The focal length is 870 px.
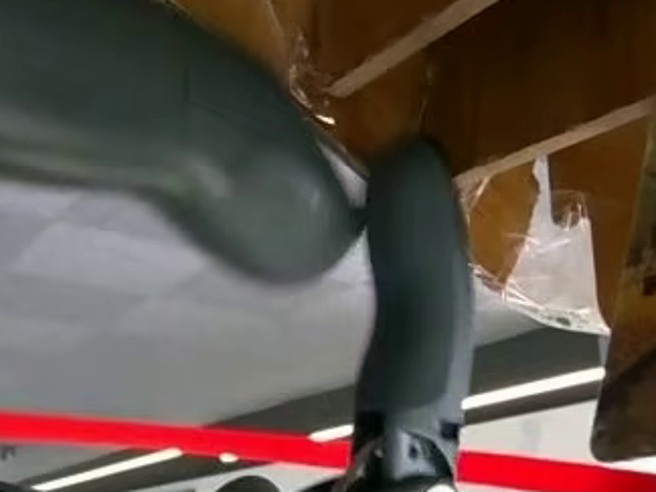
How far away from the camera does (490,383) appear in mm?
3606

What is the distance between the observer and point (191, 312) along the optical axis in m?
3.147

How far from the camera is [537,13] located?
12.9 centimetres

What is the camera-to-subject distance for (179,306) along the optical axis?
3.085m

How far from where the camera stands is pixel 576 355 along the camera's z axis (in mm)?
3320

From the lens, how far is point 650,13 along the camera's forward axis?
113 millimetres

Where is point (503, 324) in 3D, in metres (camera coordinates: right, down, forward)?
(0.698, 0.316, 3.430)

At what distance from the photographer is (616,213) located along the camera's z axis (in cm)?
14.4

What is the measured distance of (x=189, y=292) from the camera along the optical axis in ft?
9.689

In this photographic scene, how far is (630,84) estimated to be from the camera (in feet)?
0.369

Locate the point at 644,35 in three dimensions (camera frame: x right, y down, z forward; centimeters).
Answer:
(4.1, -2.7, 11.3)
